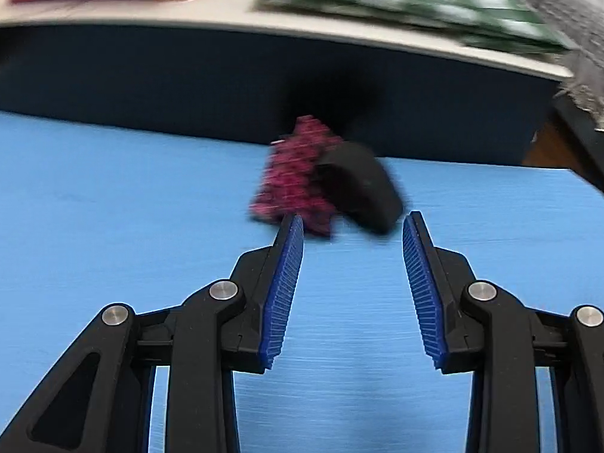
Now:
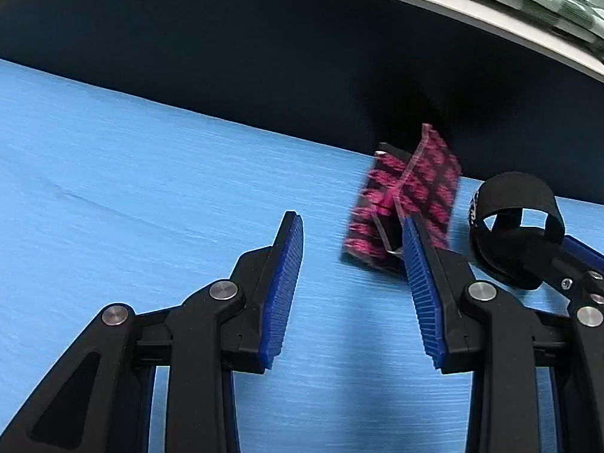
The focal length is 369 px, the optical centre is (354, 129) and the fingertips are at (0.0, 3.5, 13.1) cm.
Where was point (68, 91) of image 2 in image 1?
[64, 129]
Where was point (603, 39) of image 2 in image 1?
[454, 23]
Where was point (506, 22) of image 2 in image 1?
[351, 31]
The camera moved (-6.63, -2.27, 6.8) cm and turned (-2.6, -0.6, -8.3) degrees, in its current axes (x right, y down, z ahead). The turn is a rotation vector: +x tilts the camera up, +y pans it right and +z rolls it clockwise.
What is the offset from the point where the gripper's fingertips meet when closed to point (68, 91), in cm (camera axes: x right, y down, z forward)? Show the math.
In image 1: (64, 129)
Lens distortion: too large to triangulate
Depth by eye ≈ 18.3 cm
Right of the camera ≈ -18.4 cm
Down from the camera ≈ -2.5 cm
From the fingertips = (right, down, depth) - fingertips = (-18.4, -2.5, 18.3) - (0.0, 3.5, 13.1) = (-18.4, -6.0, 5.2) cm
Between the fingers? no
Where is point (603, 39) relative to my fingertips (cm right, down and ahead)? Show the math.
In image 1: (454, 23)
Lens distortion: too large to triangulate
Depth by eye ≈ 18.7 cm
Right of the camera ≈ 15.6 cm
Down from the camera ≈ -5.6 cm
From the fingertips = (right, down, depth) - fingertips = (15.6, -5.6, 18.7) - (0.0, 3.5, 13.1) = (15.6, -9.1, 5.6) cm
Between the fingers? no
